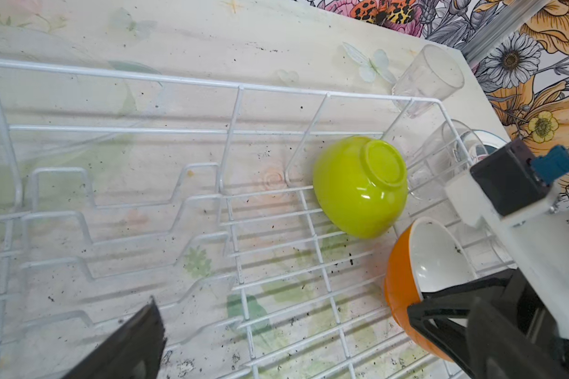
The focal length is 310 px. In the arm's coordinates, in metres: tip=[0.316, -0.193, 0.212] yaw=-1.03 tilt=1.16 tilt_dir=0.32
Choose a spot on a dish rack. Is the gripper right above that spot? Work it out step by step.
Dish rack: at (121, 207)
Where the gripper would land: (196, 368)
Offset right in the picture ≈ -0.082 m
Offset up in the picture ≈ 0.096 m
Picture right, in the arm's axes = (cos(yaw), sin(yaw)) = (cos(-1.03), sin(-1.03)) = (0.515, -0.857)
Picture up, in the arm's axes = (-sin(yaw), cos(yaw)) = (0.857, 0.515)
Move = offset right × picture right + offset up × picture up = -0.082 × (0.515, -0.857) + 0.096 × (0.857, 0.515) = (0.040, 0.120) m
New position = tip + move = (0.316, -0.193) + (0.040, 0.120) = (0.356, -0.073) m
Length of the move = √(0.040² + 0.120²) = 0.126 m
Lined up (within 0.02 m)? 0.126 ≥ 0.02, so no
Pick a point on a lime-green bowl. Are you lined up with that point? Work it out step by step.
Lime-green bowl: at (360, 178)
Where the gripper would land: (196, 368)
Offset right in the picture ≈ 0.111 m
Offset up in the picture ≈ 0.142 m
Picture right, in the arm's axes = (cos(yaw), sin(yaw)) = (cos(-1.03), sin(-1.03)) = (0.515, -0.857)
Picture up, in the arm's axes = (-sin(yaw), cos(yaw)) = (0.857, 0.515)
Move = offset right × picture right + offset up × picture up = 0.111 × (0.515, -0.857) + 0.142 × (0.857, 0.515) = (0.179, -0.022) m
New position = tip + move = (0.316, -0.193) + (0.179, -0.022) = (0.495, -0.215) m
Length of the move = √(0.179² + (-0.022)²) = 0.180 m
Lined up (within 0.02 m)? 0.180 ≥ 0.02, so no
